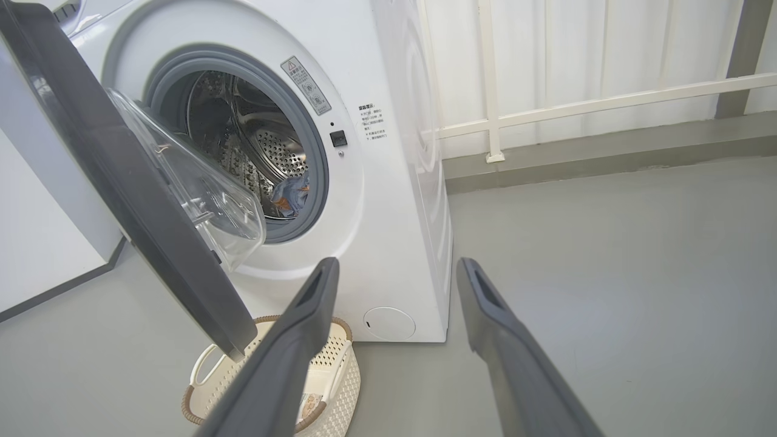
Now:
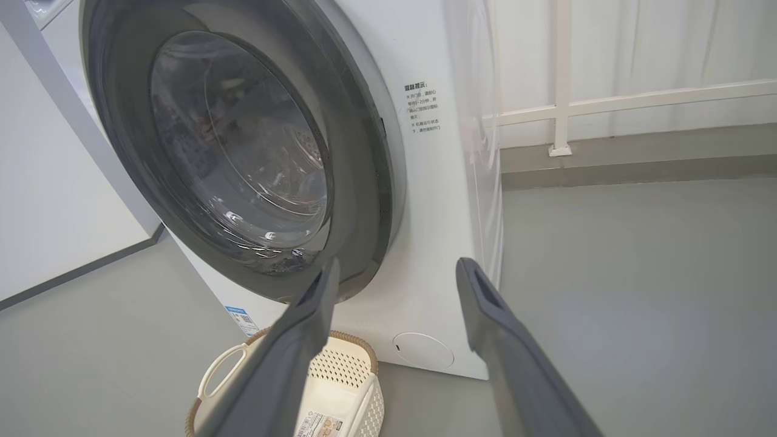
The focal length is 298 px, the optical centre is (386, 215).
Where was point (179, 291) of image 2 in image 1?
[147, 310]
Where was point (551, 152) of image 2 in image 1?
[488, 159]
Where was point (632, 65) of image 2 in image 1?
[546, 83]
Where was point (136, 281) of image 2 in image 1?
[97, 307]
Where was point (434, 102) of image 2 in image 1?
[381, 117]
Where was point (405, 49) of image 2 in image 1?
[357, 80]
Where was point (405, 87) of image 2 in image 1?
[359, 107]
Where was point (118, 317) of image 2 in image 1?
[83, 343]
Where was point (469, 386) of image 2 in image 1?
[432, 353]
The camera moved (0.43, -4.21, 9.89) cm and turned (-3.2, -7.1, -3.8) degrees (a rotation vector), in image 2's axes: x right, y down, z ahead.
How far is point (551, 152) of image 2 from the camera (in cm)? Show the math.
In image 1: (488, 159)
Lens distortion: small
Corrected for the turn = (488, 159) rotated by (3.2, 7.1, 3.8) degrees = (537, 147)
Parallax in x = 537 - 551 = -14 px
Pixels from centre = 537 - 386 = 151 px
Depth = (focal length * move right - pixels from centre * move ahead) / parallax = (298 * 0.43 - 151 * 9.89) / (-14) = (128.14 - 1493.39) / (-14) = -1365.25 / (-14) = 97.5 cm
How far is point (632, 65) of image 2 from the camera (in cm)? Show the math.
In image 1: (546, 83)
Lens distortion: too large to triangulate
Depth ~ 83.6 cm
